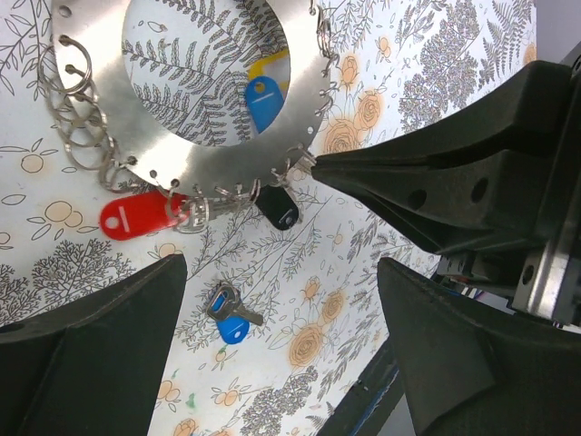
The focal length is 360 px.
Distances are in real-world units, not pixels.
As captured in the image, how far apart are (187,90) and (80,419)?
0.163m

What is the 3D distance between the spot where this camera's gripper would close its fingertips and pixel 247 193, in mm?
77

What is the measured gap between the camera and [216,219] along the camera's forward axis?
223mm

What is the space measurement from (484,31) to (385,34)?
17.3 cm

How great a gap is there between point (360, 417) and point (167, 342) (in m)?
0.363

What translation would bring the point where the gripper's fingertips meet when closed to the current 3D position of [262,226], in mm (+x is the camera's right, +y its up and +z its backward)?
(-13, 14, -99)

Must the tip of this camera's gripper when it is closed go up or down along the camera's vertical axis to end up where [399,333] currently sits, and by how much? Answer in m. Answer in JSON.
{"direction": "down", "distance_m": 0.020}

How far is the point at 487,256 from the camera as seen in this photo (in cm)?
13.9

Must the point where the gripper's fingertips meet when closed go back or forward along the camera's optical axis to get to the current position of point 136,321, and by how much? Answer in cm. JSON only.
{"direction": "back", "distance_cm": 4.8}

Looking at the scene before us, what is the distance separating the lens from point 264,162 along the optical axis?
215 mm

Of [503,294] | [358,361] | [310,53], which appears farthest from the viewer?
[358,361]

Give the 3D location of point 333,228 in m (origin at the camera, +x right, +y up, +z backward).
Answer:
(0.042, -0.006, -0.297)

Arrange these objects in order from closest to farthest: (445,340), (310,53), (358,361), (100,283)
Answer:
(445,340) → (100,283) → (310,53) → (358,361)

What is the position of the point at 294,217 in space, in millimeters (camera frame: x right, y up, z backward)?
(8, 3, -253)

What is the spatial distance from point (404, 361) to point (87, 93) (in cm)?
17.1

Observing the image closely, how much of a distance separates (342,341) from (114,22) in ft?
1.017

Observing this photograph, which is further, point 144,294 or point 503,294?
point 503,294

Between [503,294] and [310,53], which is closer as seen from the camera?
[503,294]

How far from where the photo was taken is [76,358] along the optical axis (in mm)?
72

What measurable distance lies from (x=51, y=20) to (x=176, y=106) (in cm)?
6.3

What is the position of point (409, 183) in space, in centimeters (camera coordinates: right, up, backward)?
(5.1, 1.5, -14.2)

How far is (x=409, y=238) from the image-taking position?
19.2cm

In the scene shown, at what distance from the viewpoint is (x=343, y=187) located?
189 mm

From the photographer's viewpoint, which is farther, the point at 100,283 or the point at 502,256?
the point at 100,283

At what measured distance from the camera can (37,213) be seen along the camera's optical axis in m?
0.162

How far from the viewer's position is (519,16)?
41.6 cm

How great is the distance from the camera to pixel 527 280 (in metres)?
0.104
